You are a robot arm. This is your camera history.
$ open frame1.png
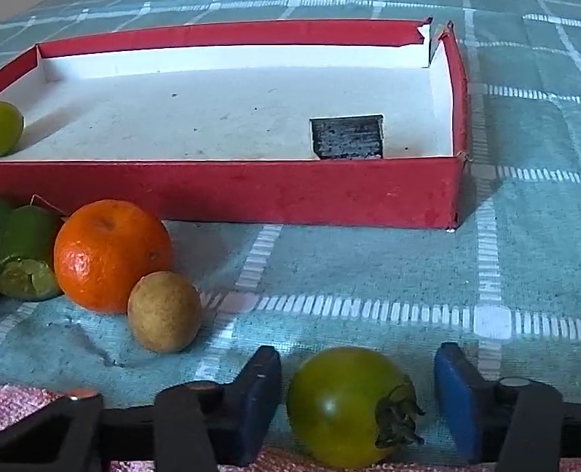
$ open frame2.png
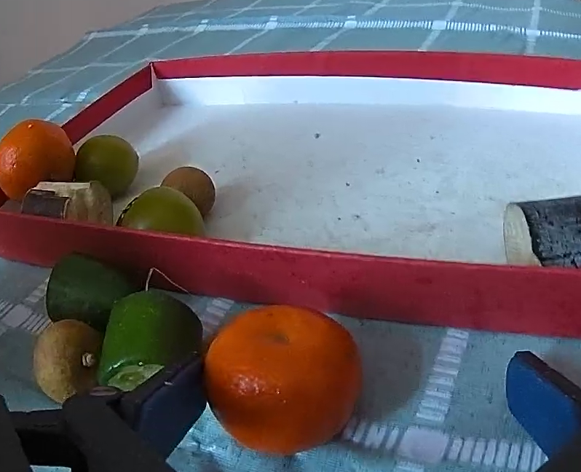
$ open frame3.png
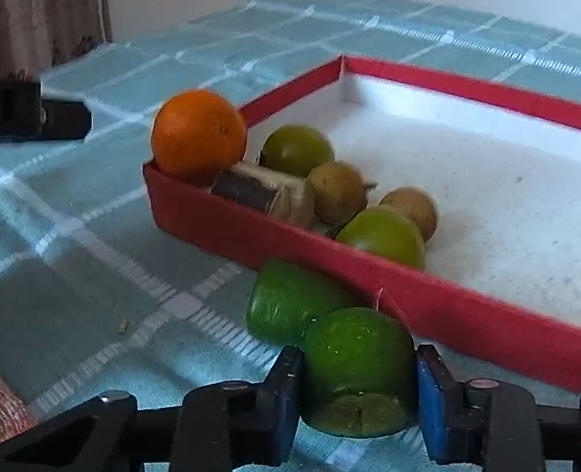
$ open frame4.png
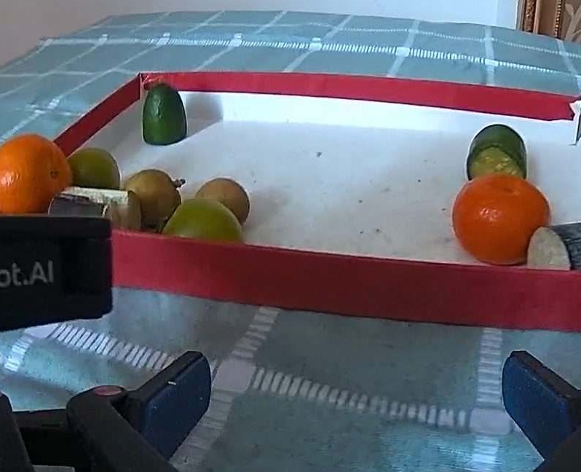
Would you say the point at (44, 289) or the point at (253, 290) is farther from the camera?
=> point at (253, 290)
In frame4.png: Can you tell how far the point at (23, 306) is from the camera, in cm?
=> 9.0
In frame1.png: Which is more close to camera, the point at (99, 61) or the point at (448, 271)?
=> point at (448, 271)
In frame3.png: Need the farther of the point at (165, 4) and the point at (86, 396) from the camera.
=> point at (165, 4)
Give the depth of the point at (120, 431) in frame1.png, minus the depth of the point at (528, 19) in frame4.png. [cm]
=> -68.0
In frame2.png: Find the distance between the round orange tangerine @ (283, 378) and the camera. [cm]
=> 12.9
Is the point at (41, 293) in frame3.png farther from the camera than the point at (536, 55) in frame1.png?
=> no
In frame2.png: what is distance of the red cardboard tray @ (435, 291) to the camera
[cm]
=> 16.7
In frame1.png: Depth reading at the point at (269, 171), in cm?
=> 21.1
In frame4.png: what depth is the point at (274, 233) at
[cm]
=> 26.0
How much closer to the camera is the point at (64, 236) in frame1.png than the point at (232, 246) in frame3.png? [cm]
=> 3.7
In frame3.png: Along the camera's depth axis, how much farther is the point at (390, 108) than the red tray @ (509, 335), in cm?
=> 19.0
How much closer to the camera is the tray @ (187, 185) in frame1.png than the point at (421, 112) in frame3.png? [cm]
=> 11.8
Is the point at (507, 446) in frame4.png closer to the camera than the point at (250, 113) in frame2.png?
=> yes
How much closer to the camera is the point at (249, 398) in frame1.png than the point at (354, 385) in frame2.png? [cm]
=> 3.4
